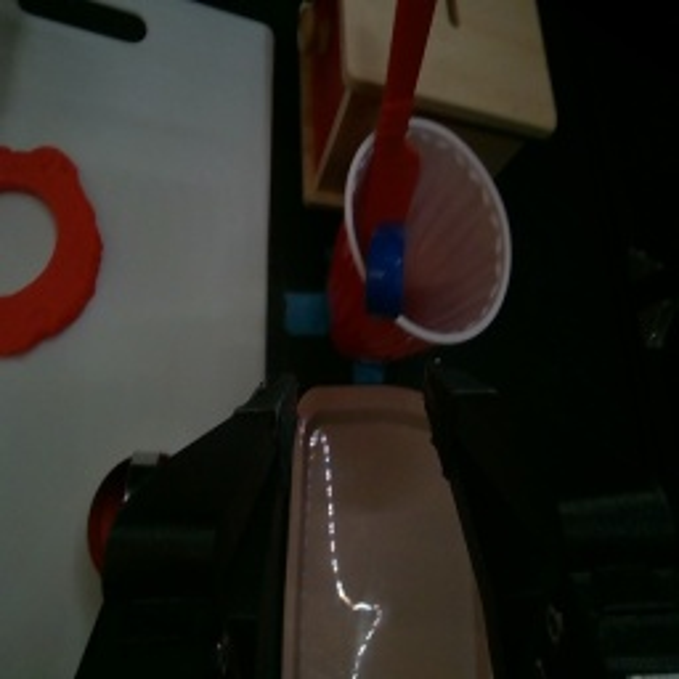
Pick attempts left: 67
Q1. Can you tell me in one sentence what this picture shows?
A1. A black gripper holds a flat pinkish-tan object over a dark surface, near a cup with a red utensil in it, a wooden box and a white cutting board with a red ring on it.

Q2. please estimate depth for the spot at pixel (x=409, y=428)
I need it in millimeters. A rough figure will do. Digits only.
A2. 301

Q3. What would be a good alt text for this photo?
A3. Dim view of a gripper holding a pinkish-tan object beside a cup and a white cutting board.

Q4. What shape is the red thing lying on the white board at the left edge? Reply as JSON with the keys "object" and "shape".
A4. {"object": "red thing on the white board", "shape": "ring"}

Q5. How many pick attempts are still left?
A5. 67 pick attempts

